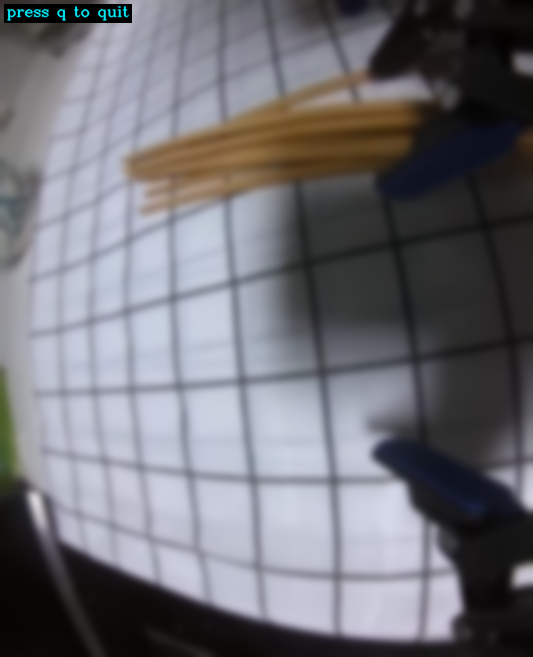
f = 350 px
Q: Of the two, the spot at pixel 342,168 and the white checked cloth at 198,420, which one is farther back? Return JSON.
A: {"result": "white checked cloth at 198,420"}
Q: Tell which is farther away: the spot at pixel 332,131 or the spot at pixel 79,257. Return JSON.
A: {"result": "spot at pixel 79,257"}
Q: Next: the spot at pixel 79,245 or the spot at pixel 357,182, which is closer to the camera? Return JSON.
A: {"result": "spot at pixel 357,182"}
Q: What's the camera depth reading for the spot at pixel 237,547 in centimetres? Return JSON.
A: {"result_cm": 15.1}
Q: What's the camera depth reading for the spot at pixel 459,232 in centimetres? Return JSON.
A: {"result_cm": 12.0}
